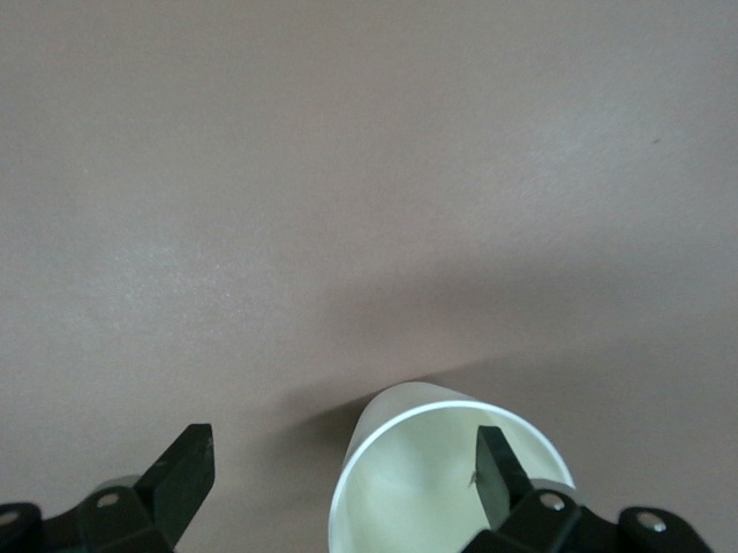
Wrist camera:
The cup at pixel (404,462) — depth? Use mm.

215mm

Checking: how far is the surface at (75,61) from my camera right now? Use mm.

211mm

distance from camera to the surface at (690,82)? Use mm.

229mm

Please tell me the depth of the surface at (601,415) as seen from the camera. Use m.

0.221m

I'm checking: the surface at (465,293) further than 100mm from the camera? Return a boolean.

true

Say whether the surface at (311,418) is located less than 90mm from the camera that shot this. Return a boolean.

false

